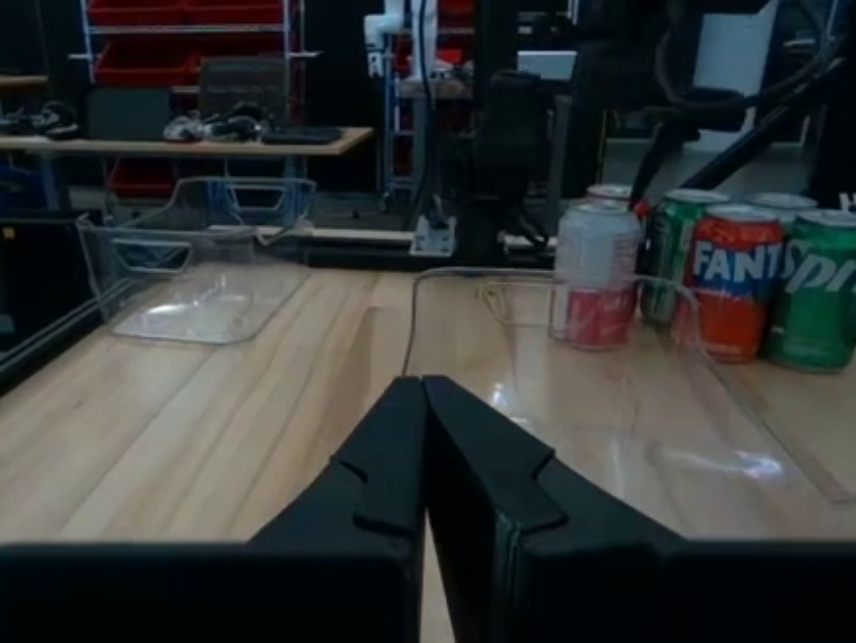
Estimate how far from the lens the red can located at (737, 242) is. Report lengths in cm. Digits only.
49.2
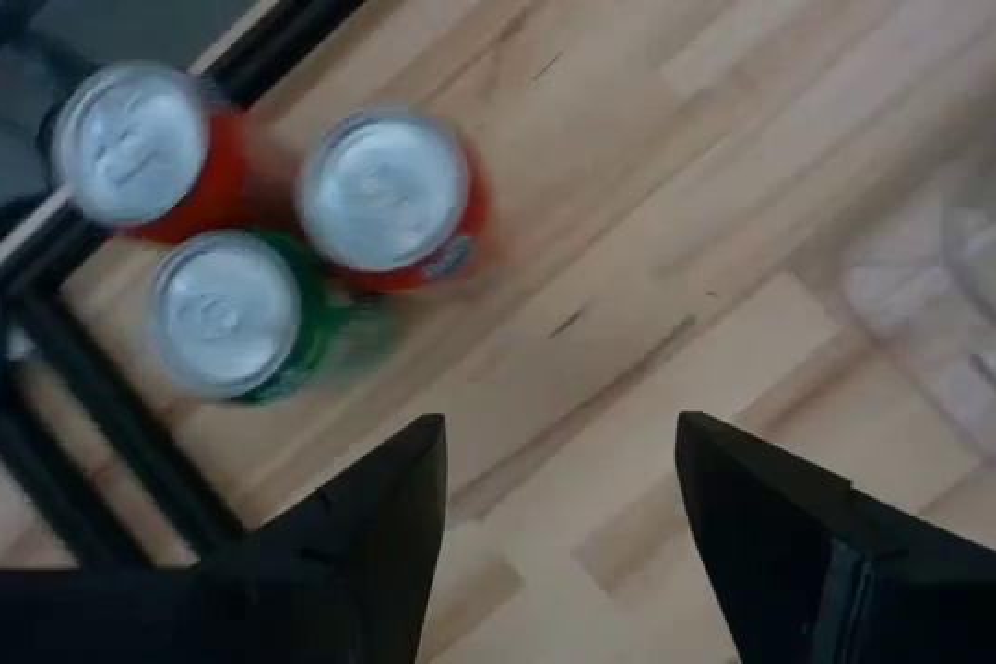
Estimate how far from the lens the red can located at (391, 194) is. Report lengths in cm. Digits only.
19.6
